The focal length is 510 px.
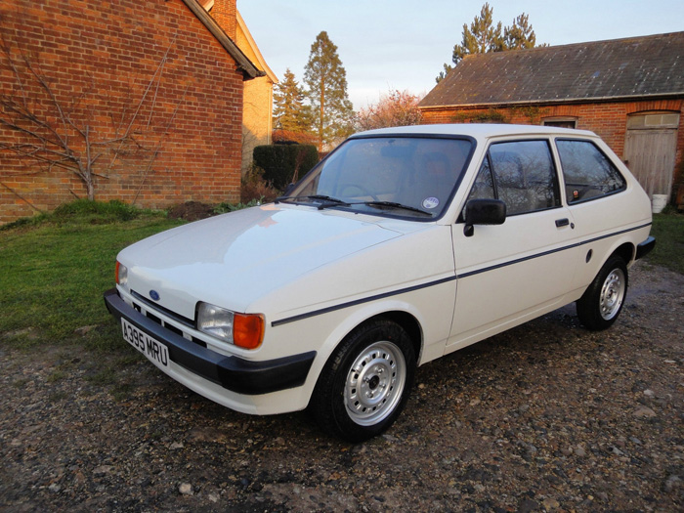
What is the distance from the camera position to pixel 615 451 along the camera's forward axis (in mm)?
2773

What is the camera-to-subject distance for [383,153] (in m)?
3.63

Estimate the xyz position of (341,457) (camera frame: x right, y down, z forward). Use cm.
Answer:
(0, 104, 266)

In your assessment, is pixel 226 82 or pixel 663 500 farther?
pixel 226 82

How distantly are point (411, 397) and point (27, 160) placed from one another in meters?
8.43

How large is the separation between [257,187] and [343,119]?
3982 cm

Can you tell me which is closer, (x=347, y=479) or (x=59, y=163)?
(x=347, y=479)

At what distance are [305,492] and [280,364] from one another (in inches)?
24.3

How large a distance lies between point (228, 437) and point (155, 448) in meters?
0.37

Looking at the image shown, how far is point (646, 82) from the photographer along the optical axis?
15.1m

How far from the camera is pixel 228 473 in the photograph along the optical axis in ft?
8.21

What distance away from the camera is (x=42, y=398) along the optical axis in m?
3.19

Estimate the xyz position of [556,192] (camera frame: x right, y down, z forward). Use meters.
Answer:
(1.59, -0.48, 3.82)

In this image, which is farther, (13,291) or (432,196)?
(13,291)

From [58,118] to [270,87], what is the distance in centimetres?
1539

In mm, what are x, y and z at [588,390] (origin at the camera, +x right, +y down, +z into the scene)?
(1675, 909, 3490)

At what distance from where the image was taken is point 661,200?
1461 centimetres

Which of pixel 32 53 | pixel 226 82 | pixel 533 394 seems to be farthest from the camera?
pixel 226 82

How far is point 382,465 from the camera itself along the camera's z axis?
261 cm

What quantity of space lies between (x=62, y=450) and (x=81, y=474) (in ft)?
0.92

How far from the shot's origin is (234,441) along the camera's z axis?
110 inches

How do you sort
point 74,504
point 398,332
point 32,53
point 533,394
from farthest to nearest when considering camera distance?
point 32,53 > point 533,394 > point 398,332 > point 74,504

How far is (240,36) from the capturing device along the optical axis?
22312 mm
